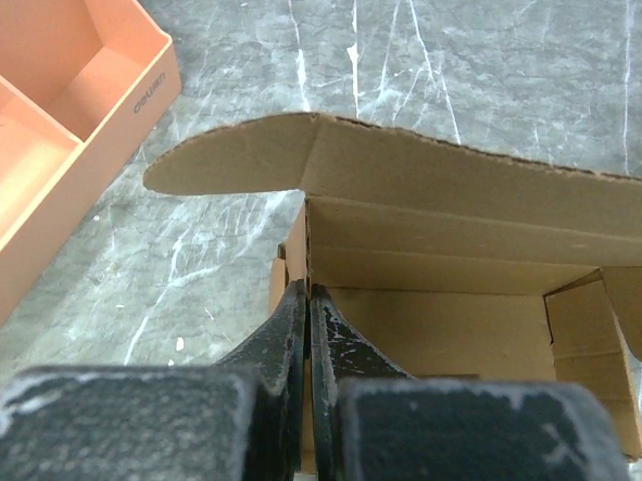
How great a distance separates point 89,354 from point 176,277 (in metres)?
0.06

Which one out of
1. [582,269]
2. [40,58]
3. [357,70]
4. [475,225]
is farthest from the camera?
[357,70]

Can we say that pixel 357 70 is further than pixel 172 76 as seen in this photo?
Yes

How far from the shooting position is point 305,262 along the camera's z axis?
5.39 inches

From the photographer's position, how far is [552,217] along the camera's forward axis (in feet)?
0.45

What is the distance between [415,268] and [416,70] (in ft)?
0.60

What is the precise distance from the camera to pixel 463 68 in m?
0.33

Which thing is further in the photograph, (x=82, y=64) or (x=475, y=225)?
(x=82, y=64)

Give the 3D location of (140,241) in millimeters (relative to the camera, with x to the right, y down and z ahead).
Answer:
(-105, 1, 246)

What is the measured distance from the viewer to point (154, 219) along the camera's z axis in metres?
0.25

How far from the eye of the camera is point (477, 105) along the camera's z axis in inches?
12.61

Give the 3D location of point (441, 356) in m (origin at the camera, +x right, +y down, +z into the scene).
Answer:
(0.071, 0.068, 0.250)

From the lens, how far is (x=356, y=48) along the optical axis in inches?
12.61

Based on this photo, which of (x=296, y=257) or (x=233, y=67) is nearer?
(x=296, y=257)

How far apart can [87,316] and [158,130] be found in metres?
0.12

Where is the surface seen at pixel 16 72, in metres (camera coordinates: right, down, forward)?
(-0.167, -0.092, 0.229)

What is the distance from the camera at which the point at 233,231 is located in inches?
10.13

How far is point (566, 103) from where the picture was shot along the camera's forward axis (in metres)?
0.34

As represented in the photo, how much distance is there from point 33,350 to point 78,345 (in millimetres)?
22

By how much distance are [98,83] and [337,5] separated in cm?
18.6

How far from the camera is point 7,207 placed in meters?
0.22

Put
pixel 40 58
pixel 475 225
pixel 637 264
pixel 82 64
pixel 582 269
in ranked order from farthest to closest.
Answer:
pixel 82 64 > pixel 40 58 > pixel 582 269 > pixel 637 264 > pixel 475 225

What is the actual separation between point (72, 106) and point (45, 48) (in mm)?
36
